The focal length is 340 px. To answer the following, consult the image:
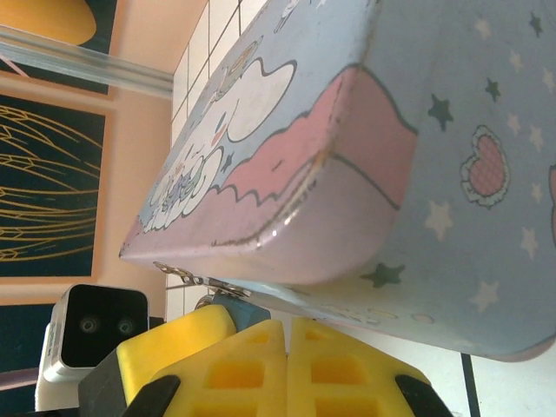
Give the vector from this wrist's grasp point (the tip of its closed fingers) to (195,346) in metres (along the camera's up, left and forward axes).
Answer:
(-0.006, 0.027, 0.010)

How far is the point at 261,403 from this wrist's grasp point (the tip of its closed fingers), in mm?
38

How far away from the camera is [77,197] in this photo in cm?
60.2

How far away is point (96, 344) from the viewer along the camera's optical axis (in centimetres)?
16.0

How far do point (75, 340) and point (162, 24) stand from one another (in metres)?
0.58

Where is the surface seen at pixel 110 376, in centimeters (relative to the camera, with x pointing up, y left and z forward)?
(-5.2, 5.3, 10.8)

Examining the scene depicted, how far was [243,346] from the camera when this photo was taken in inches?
2.94

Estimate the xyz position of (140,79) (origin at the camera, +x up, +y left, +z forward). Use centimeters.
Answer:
(26.8, 27.7, 68.8)

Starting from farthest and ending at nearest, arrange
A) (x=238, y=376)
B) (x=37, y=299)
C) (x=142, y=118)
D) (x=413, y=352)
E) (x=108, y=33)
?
(x=142, y=118) → (x=108, y=33) → (x=37, y=299) → (x=413, y=352) → (x=238, y=376)

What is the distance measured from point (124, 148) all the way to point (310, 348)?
0.68 metres

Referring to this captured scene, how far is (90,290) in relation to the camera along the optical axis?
17.1 cm

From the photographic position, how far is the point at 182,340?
0.10 m

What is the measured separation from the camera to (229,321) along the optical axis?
0.11 metres

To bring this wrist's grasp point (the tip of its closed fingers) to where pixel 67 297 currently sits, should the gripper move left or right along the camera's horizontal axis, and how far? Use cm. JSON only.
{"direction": "left", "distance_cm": 10.3}

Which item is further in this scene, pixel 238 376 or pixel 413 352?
pixel 413 352

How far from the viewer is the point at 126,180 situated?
2.118 ft

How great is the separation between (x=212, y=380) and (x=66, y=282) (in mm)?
605

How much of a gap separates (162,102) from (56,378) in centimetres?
66.0

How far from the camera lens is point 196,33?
0.53 m

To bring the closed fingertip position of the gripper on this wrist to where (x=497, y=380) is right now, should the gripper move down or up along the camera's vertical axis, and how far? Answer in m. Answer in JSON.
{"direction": "down", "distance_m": 0.027}

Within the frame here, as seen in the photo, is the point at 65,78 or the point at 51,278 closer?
the point at 51,278

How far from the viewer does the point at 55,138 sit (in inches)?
23.84

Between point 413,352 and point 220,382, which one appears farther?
point 413,352

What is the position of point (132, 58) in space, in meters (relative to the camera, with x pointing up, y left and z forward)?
(0.297, 0.282, 0.660)

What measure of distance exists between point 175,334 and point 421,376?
0.240 feet

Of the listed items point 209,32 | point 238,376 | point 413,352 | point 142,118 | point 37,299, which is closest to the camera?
point 238,376

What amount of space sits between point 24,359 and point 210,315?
22.71 inches
